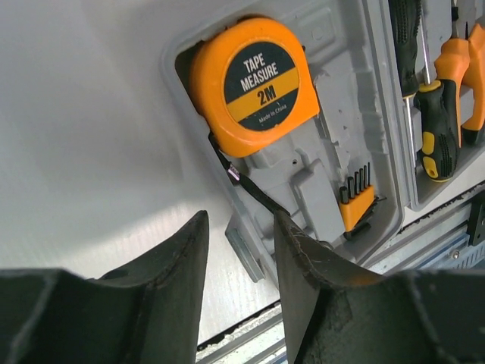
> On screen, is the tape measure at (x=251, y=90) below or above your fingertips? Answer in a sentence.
The tape measure at (x=251, y=90) appears above the fingertips in the frame.
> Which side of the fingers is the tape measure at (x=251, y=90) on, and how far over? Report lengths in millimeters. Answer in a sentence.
To be in line with the tape measure at (x=251, y=90), the fingertips should slide 6 mm right.
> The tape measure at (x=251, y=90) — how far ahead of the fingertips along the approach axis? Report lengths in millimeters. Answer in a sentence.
Moving straight along its axis, the tool tip reaches the level of the tape measure at (x=251, y=90) after 37 mm.
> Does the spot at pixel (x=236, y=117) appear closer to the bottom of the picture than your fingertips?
No.
